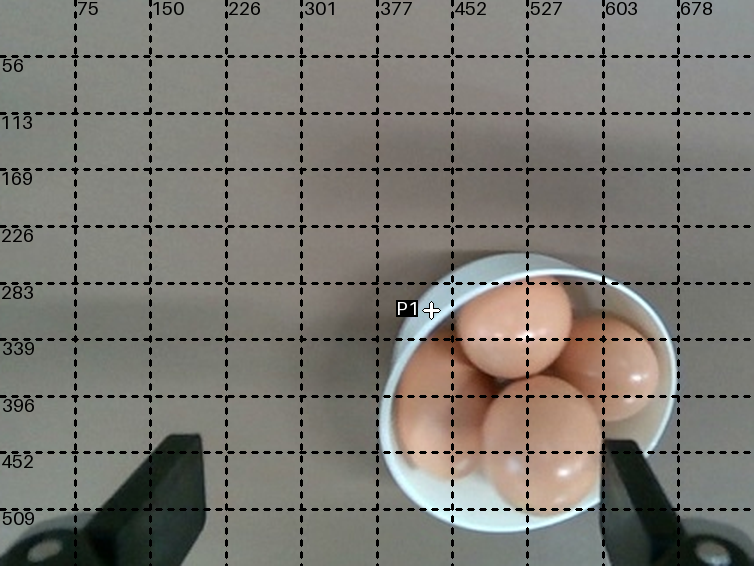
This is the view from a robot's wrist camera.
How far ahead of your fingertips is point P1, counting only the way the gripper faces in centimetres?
9

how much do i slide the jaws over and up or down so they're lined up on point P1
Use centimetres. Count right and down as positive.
+0, -1

